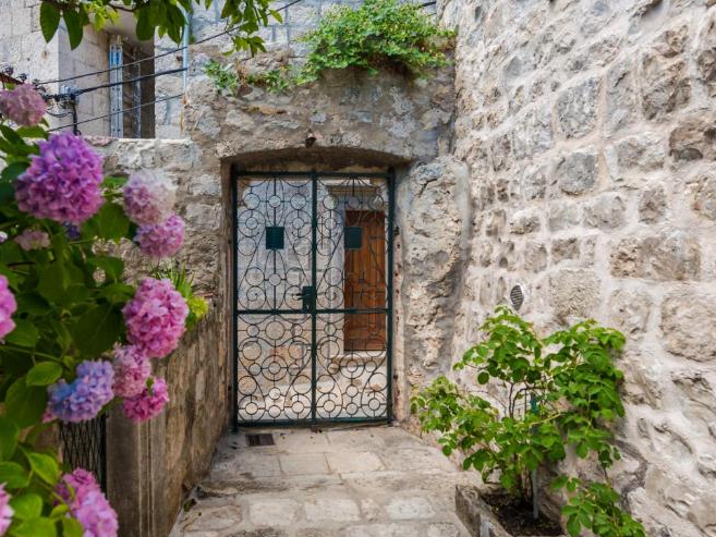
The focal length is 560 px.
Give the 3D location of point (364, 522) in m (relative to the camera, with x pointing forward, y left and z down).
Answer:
(2.43, -0.03, 1.12)

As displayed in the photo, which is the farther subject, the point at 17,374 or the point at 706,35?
the point at 706,35

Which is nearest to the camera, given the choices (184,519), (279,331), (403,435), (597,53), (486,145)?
(597,53)

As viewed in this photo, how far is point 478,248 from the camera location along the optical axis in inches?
129

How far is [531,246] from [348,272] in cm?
275

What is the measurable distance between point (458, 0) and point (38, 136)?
10.6ft

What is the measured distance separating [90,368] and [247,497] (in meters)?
2.16

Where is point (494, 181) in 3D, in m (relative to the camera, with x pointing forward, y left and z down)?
(3.01, -0.73, -0.46)

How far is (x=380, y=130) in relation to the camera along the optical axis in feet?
11.6

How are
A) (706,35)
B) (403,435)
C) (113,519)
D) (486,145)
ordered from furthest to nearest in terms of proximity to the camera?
1. (403,435)
2. (486,145)
3. (706,35)
4. (113,519)

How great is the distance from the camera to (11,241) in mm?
723

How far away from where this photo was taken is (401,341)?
151 inches

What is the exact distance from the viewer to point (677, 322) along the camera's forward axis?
1.65 meters

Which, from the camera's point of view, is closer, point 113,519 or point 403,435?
point 113,519

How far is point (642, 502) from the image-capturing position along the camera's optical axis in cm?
177

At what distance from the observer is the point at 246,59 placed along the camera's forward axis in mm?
3426

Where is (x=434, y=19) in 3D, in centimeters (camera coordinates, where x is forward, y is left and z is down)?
(383, -51, -168)

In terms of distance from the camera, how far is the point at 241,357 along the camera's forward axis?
4.75 metres

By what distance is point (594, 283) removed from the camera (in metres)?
2.07

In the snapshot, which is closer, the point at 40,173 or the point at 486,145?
the point at 40,173

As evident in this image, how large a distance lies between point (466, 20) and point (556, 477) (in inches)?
101

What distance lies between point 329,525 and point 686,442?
4.79 feet

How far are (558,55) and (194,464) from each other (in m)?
2.52
